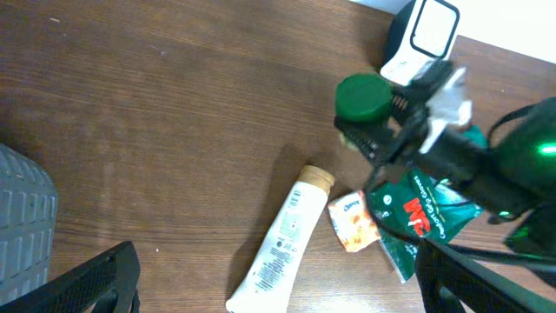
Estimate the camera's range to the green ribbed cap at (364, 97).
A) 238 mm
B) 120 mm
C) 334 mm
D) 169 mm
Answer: C
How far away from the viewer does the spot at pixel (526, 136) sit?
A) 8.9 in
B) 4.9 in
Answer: A
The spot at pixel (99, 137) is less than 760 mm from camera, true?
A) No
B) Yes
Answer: B
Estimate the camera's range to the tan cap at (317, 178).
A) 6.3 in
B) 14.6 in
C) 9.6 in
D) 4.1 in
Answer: B
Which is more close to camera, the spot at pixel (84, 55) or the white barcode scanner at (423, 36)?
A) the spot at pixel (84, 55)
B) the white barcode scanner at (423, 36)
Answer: A
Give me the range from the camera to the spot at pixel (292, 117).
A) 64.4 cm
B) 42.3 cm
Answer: B
